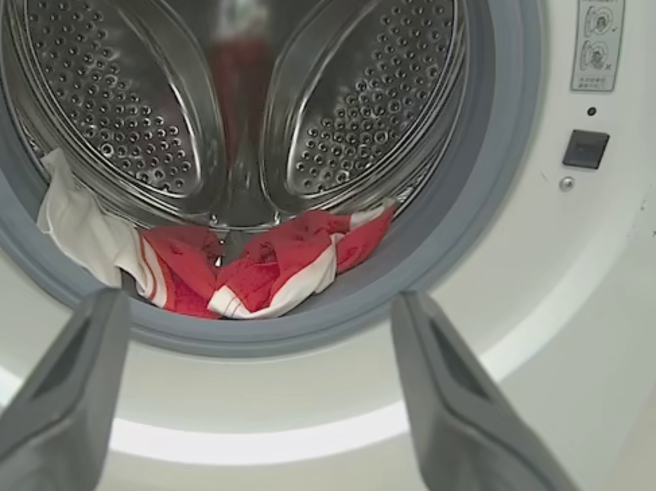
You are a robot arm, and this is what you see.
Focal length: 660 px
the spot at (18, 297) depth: 36 centimeters.
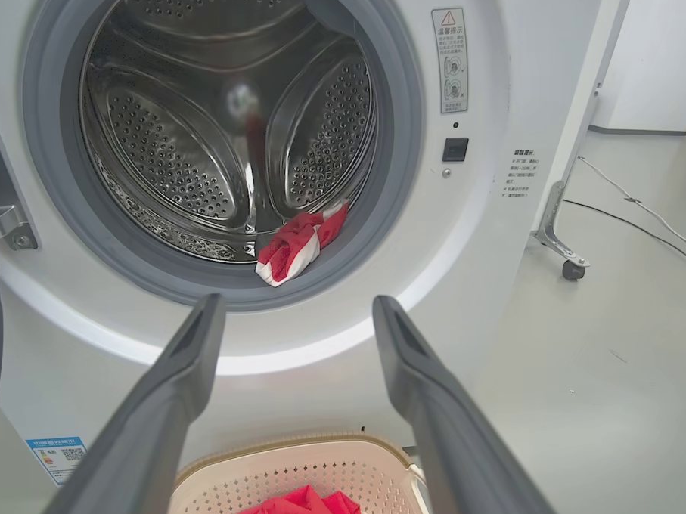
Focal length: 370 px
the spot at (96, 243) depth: 29 centimeters.
